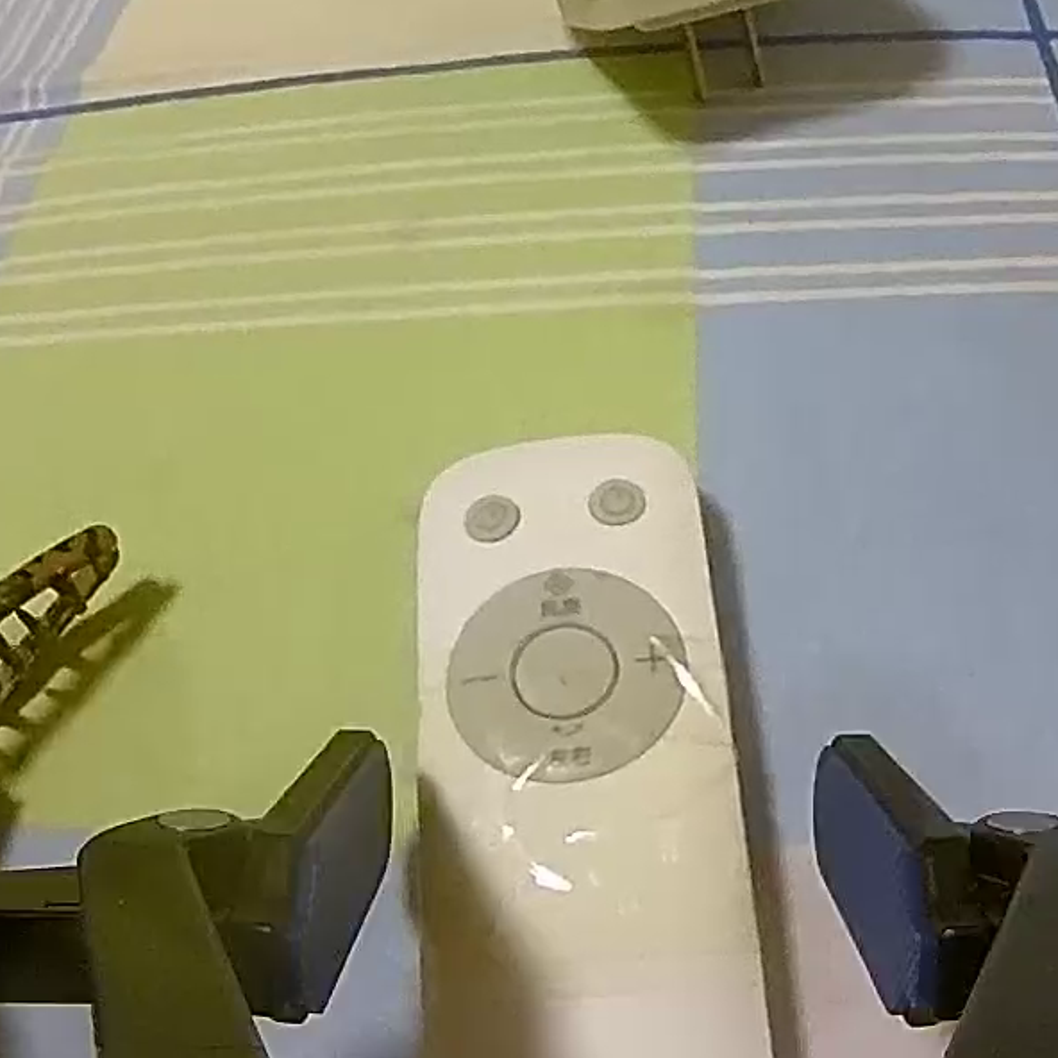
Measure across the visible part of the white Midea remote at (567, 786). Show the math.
Actual size ~ 3.5 cm
Opposite edges: (421, 794), (737, 778)
Size in pixels = sqrt((737 - 421)**2 + (794 - 778)**2) = 316 px
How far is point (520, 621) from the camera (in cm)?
15.7
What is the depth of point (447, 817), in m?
0.143
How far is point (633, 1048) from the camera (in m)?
0.124
